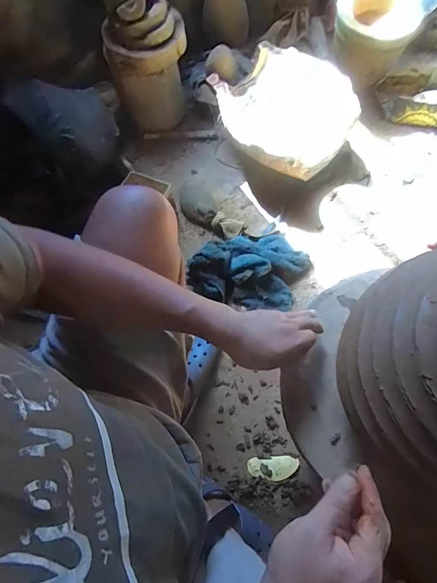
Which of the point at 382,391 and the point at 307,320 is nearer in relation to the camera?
the point at 382,391

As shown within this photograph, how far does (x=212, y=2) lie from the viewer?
1138mm

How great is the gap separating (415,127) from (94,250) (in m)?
1.019

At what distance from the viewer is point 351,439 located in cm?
50.2

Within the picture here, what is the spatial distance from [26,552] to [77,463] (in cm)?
6.4

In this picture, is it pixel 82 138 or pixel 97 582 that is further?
pixel 82 138

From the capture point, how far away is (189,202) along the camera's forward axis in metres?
0.965

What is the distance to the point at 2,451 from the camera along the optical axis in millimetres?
204

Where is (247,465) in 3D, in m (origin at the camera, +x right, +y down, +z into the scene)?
(0.064, 0.384, 0.738)

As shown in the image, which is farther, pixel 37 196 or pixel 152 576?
pixel 37 196

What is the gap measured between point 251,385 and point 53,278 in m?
0.534

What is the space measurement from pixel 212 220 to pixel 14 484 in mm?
812

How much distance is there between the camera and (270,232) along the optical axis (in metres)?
0.948

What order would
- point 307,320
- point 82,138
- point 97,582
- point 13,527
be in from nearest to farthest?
point 13,527, point 97,582, point 307,320, point 82,138

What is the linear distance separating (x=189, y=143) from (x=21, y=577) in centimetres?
107.9

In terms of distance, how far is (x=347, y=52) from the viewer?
103.6cm

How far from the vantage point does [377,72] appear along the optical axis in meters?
1.056

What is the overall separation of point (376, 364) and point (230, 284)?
0.555 metres

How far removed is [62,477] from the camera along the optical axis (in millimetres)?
232

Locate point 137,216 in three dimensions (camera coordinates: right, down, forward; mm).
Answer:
(-108, -98, 502)

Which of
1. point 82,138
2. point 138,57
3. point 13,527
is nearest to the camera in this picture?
point 13,527

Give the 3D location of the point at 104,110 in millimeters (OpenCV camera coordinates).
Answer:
(-265, -419, 905)

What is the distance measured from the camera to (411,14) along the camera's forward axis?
3.540 ft
